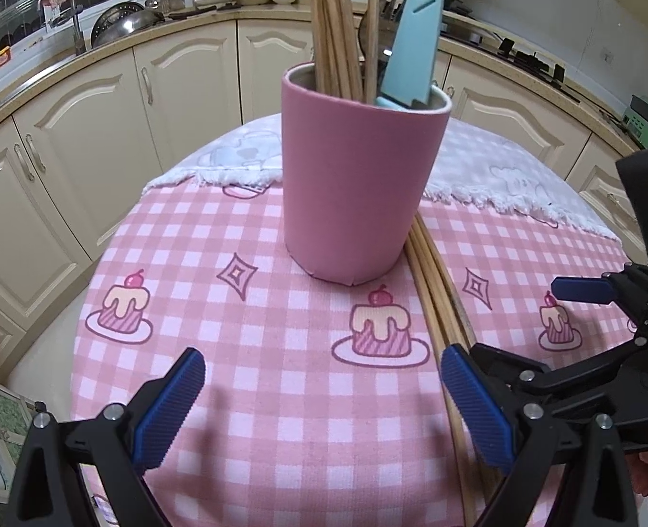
**What is the depth value of the spot at pixel (201, 34)? Answer in m.**
0.746 m.

**camera to the light blue knife @ (410, 42) distance pls
Answer in m.**
0.123 m.

**the depth at the pink cup @ (358, 176)? Answer in m.**
0.119 m.

**camera to the pink checked tablecloth @ (272, 377) distance pls
Answer in m.**
0.141 m.

**From where the camera stands, is the spot at pixel (245, 70) or the spot at pixel (338, 125) closer?**
The spot at pixel (338, 125).

**the spot at pixel (176, 308) further from lens than the spot at pixel (351, 504)**
Yes.

